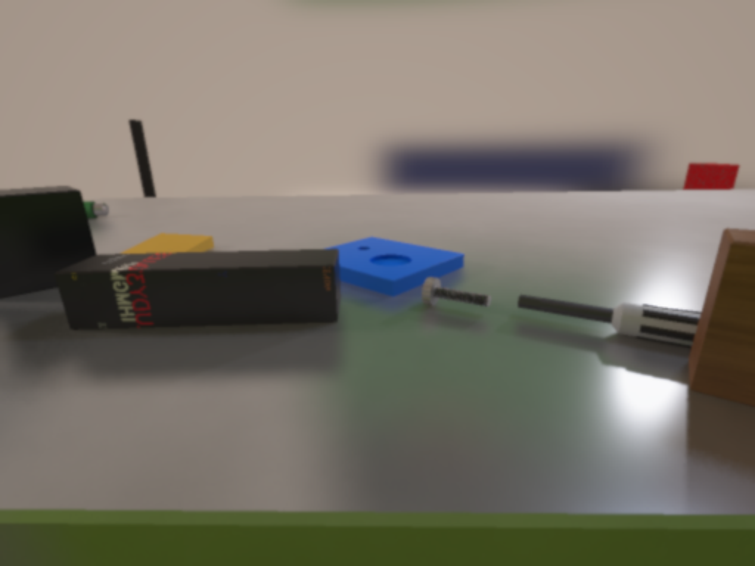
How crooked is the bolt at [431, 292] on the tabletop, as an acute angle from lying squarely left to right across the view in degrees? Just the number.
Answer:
30
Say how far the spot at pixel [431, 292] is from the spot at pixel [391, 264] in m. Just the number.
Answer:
0.062
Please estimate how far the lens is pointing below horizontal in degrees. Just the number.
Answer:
19
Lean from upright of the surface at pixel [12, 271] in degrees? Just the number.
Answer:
0
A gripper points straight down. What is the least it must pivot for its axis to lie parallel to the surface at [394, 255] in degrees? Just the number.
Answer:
83
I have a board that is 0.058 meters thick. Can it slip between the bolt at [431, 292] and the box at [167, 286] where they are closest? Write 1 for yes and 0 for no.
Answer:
0
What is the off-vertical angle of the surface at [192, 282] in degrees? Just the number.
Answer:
0
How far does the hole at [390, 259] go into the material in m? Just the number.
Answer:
0.003
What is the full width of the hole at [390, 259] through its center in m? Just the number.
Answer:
0.027
